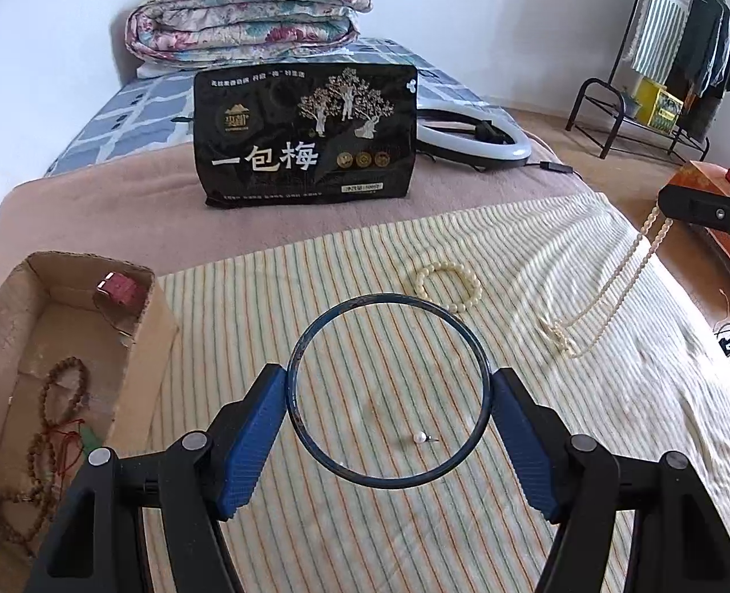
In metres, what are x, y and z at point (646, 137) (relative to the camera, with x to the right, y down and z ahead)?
(2.130, -1.190, 1.829)

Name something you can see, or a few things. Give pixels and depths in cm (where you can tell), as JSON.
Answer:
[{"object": "striped yellow-green cloth", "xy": [386, 537], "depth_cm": 17.8}, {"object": "thin dark blue round bangle", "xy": [294, 378]}, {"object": "cream beaded bracelet", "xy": [448, 286]}, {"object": "open brown cardboard box", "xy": [157, 321], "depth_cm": 21.4}, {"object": "small white pearl stud", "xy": [420, 438], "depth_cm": 22.0}, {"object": "black snack bag", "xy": [306, 135], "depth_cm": 33.6}]

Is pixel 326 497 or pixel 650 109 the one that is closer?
pixel 326 497

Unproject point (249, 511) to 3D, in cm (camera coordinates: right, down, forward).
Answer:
(-7.3, 13.3, 18.0)

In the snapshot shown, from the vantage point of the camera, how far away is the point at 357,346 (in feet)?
0.87

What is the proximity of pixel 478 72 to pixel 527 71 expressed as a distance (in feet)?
1.09

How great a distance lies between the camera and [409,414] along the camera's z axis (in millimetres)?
234

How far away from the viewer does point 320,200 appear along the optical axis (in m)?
0.38

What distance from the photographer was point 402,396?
24.1 centimetres

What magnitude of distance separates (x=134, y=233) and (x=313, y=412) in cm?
27.8

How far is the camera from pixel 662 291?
34.2cm

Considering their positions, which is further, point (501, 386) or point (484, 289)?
point (484, 289)

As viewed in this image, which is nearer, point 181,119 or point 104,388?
point 104,388

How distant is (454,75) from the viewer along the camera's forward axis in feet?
4.93

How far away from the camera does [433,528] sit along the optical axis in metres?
0.18

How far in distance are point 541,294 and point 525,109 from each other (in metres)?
1.96

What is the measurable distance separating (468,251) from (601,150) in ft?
6.08

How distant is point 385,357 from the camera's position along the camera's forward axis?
261 mm
